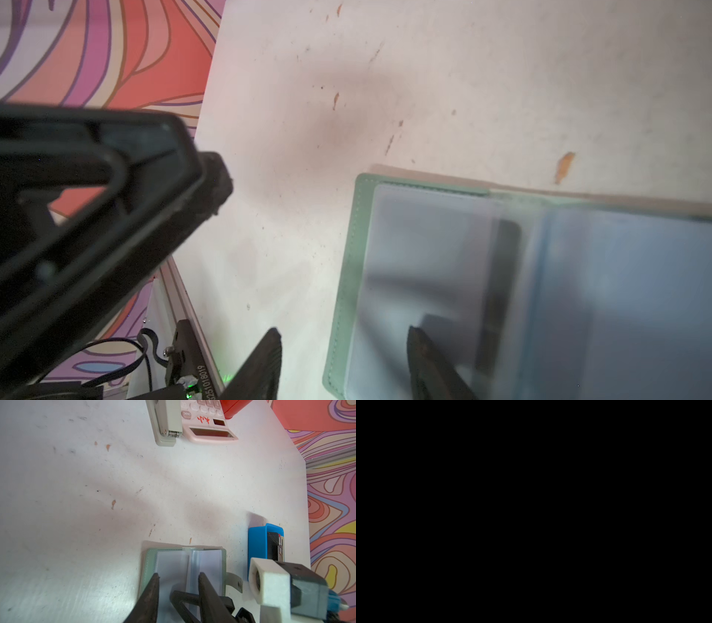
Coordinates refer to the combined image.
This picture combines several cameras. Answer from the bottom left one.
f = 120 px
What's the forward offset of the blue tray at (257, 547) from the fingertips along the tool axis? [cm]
About 14.1 centimetres.

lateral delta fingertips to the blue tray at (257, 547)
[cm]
17.0 centimetres to the right.

